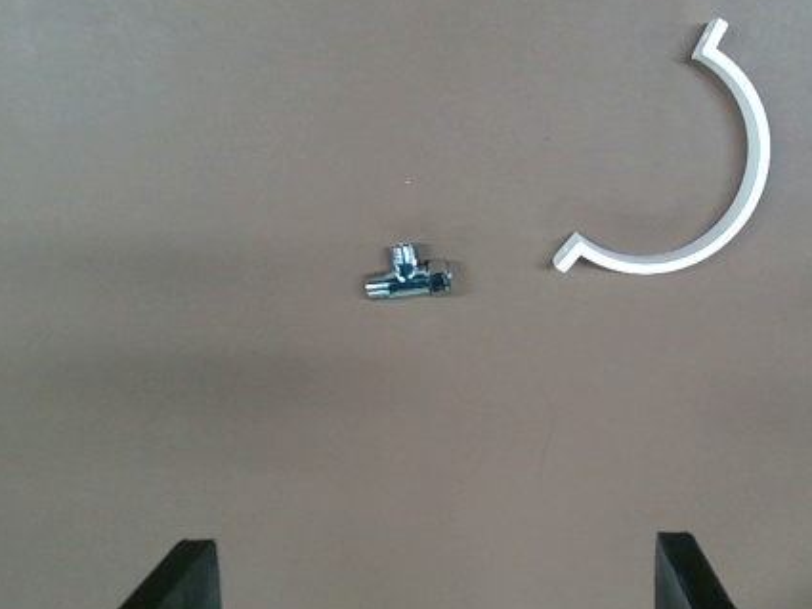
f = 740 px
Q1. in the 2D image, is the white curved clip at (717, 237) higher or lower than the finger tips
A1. higher

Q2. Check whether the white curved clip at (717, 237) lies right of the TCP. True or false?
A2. true

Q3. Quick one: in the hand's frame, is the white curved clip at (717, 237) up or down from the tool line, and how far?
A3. 5.7 centimetres up

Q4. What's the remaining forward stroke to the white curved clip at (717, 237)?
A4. 34.5 centimetres

